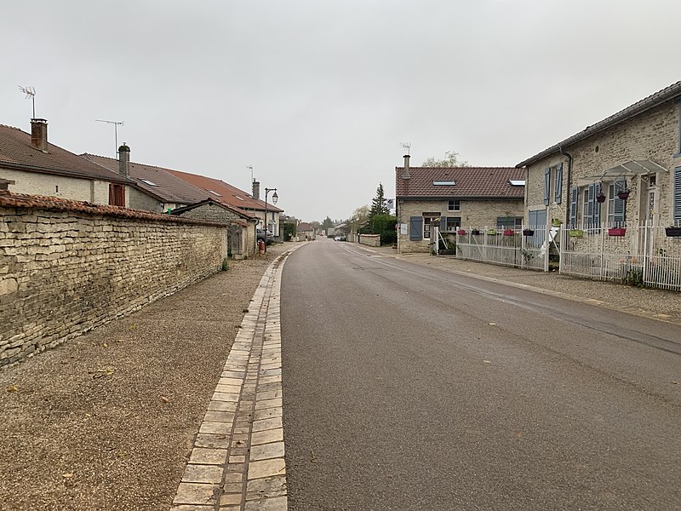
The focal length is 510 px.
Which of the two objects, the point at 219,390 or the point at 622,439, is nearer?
the point at 622,439

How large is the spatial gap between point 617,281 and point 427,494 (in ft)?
44.1

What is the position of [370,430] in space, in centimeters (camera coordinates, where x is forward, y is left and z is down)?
(383, -23, 132)

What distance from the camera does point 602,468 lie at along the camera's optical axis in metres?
3.17

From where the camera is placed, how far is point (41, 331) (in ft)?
18.8

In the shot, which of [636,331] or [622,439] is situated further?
[636,331]

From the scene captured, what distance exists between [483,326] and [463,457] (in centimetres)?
489

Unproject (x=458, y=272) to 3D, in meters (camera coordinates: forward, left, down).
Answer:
(20.06, -4.68, 0.66)

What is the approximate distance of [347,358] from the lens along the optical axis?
5988mm

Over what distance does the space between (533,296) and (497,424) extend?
897 centimetres

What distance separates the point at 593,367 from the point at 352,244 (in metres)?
62.0

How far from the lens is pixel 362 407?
4.33 m

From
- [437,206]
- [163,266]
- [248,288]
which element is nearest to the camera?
[163,266]

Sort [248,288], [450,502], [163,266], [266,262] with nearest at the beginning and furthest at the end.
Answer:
1. [450,502]
2. [163,266]
3. [248,288]
4. [266,262]

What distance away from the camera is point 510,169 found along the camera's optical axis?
40938 millimetres

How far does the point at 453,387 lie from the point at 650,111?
14672mm

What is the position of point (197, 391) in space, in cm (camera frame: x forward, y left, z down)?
(476, 135, 128)

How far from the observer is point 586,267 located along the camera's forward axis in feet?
51.5

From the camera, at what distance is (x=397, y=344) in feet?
22.1

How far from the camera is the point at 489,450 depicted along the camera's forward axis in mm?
3453

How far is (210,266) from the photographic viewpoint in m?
17.0

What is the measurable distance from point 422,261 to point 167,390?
76.3ft

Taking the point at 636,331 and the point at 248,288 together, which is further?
the point at 248,288
